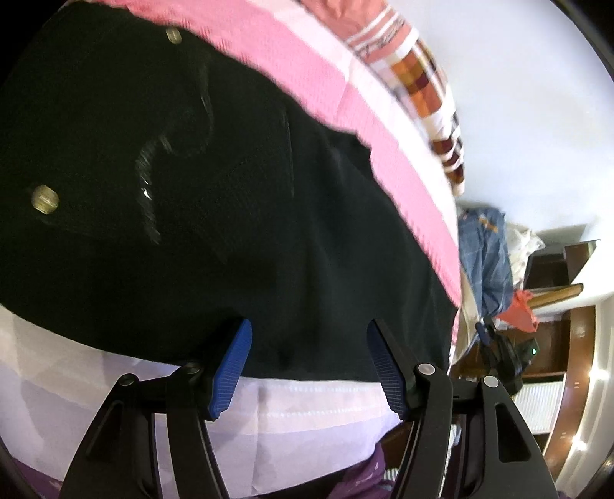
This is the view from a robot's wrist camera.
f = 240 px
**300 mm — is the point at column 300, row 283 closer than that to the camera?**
yes

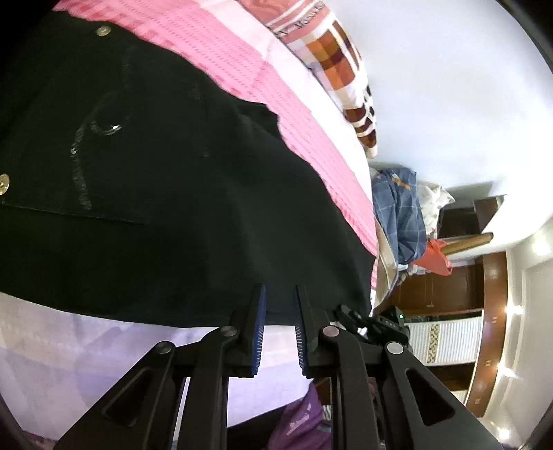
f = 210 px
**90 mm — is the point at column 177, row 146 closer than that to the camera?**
no

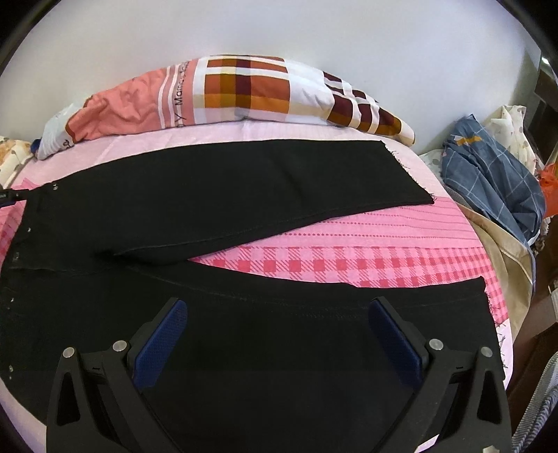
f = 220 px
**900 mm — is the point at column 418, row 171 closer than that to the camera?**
yes

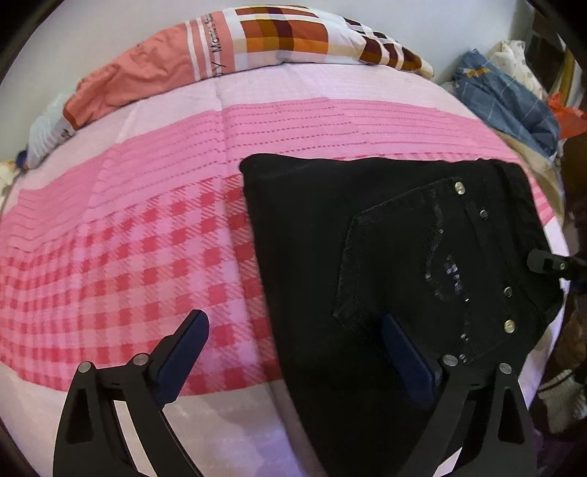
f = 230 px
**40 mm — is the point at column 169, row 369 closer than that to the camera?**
no

